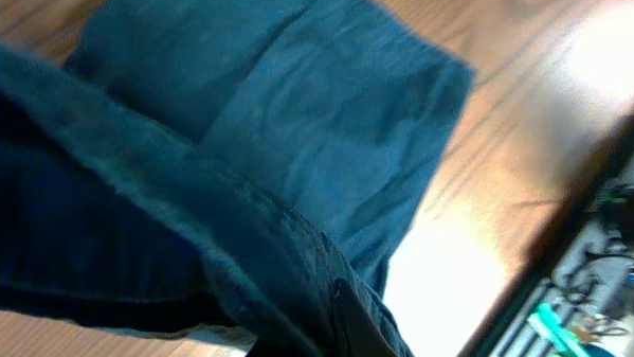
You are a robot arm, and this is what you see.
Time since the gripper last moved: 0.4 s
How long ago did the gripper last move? 0.4 seconds ago
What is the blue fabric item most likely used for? Probably wearing as clothing
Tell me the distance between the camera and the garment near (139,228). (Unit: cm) 20.8 centimetres.
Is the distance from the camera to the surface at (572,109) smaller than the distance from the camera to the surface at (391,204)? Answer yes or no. No.
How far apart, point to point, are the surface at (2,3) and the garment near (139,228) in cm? 17.9 centimetres.
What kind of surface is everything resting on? A shiny brown wood-look surface
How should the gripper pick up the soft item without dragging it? Pinch a fold of the fabric firmly and lift it slowly.
